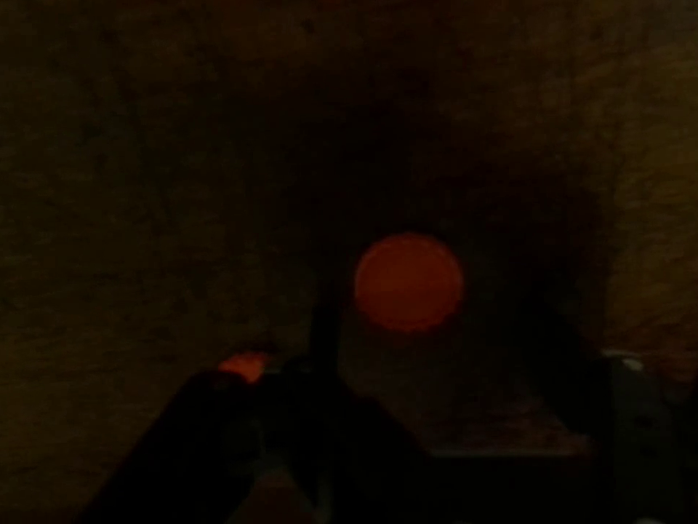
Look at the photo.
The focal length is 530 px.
Determine whether pixel 630,120 or the full disc @ 409,283 is closer to the camera.

Pixel 630,120 and the full disc @ 409,283 differ in depth, and the closer of them is pixel 630,120.

which of pixel 57,57 and pixel 674,335 does the camera see from farther away

Of pixel 57,57 and pixel 674,335, the more remote from the camera is pixel 674,335.

What's the 3D distance the full disc @ 409,283 to pixel 630,120 (millimeters)? No need to be exact.

Pixel 630,120 lies at a distance from the full disc @ 409,283 of about 69mm.

Give me the depth of pixel 635,306. (Unit: millimeters) No need to be exact.

Pixel 635,306 is at a depth of 160mm.

Estimate how far from the lens pixel 297,196 is. (Unit: millimeters) No need to be exact.

From the lens, pixel 297,196 is about 148mm away.

Depth reading at pixel 571,211 (millimeters)? No need to be exact.

The scene depth at pixel 571,211 is 146mm.

Estimate how far from the lens pixel 275,95 is. (Unit: millimeters) No need to be exact.

Measured from the camera, pixel 275,95 is 134mm away.

